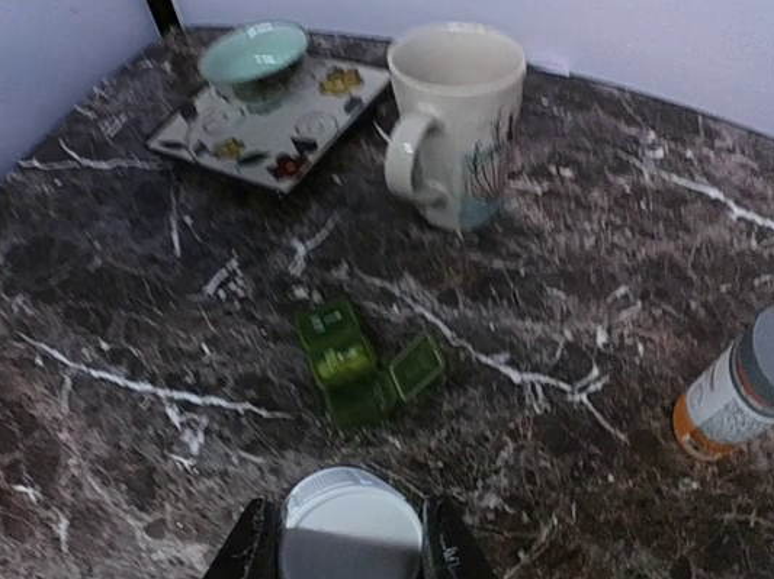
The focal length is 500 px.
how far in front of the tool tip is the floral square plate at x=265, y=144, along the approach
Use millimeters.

around 419 mm

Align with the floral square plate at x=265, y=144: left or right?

left

